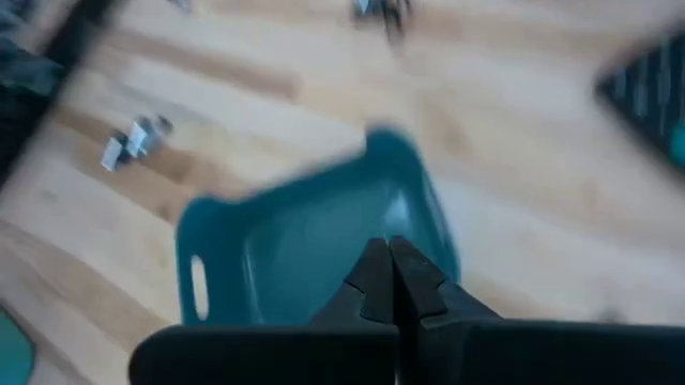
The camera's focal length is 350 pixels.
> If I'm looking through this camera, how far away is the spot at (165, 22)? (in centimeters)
Around 48.6cm.
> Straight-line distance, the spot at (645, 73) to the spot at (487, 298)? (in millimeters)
Around 216mm.
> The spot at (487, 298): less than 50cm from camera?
Yes.
